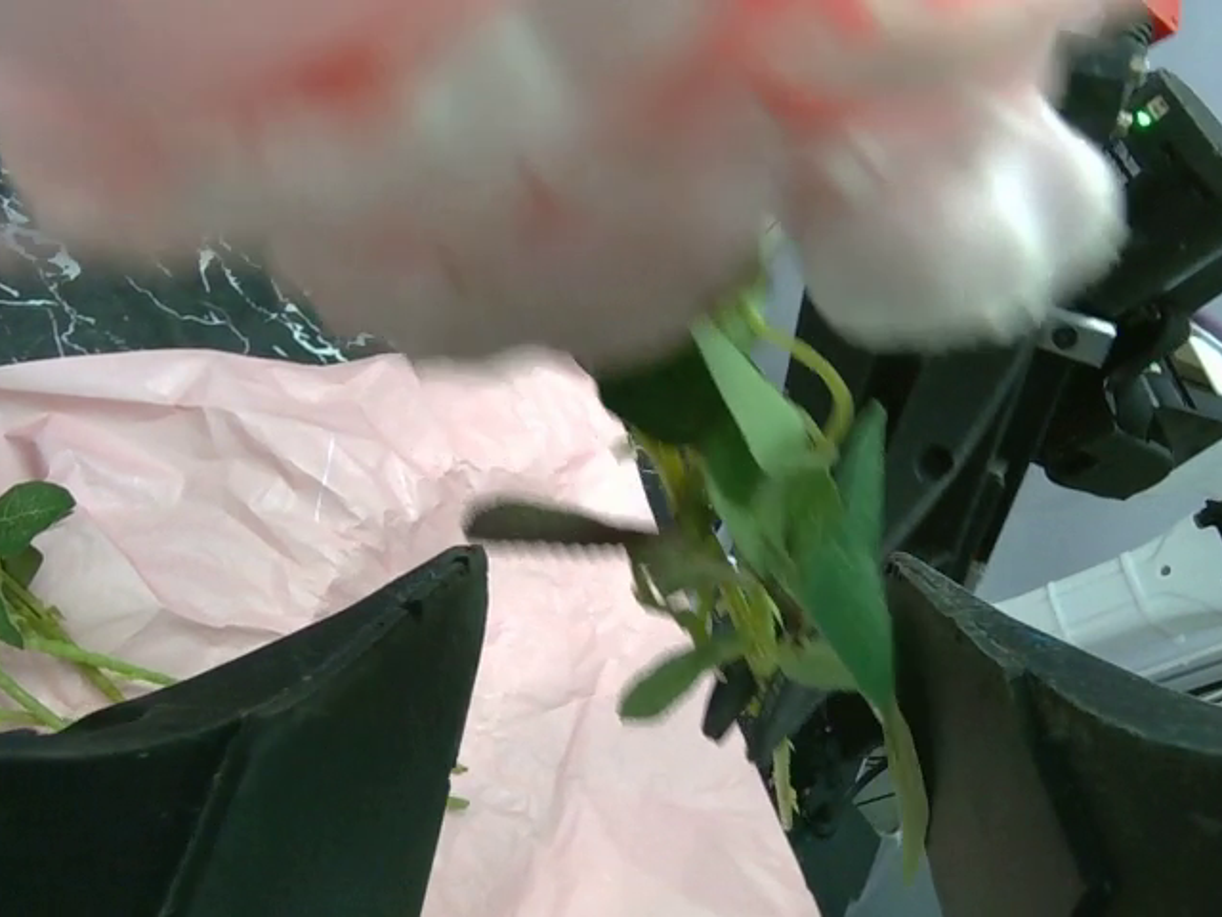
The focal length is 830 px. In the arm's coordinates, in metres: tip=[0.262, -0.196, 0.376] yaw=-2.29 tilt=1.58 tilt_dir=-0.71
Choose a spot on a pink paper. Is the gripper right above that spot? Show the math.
Pink paper: pixel (273, 482)
Going straight down, the gripper lands at: (186, 907)
Gap right in the image ≈ -0.033 m, after correcting for the viewing angle (in raw pixels, the point is right of the landing spot)
Gap up in the image ≈ 0.214 m
Image right, in the arm's axes = (cos(yaw), sin(yaw)) = (cos(-2.29), sin(-2.29)) = (-0.659, -0.752)
Image up, in the arm's axes = (-sin(yaw), cos(yaw)) = (0.752, -0.659)
Move = gap right × image right + gap up × image up = -0.033 × (-0.659, -0.752) + 0.214 × (0.752, -0.659) = (0.183, -0.116) m
New position = tip + move = (0.262, -0.196) + (0.183, -0.116) = (0.445, -0.312) m
Length of the move = √(0.183² + (-0.116)²) = 0.217 m
Lined up (within 0.02 m)? 0.217 ≥ 0.02, so no
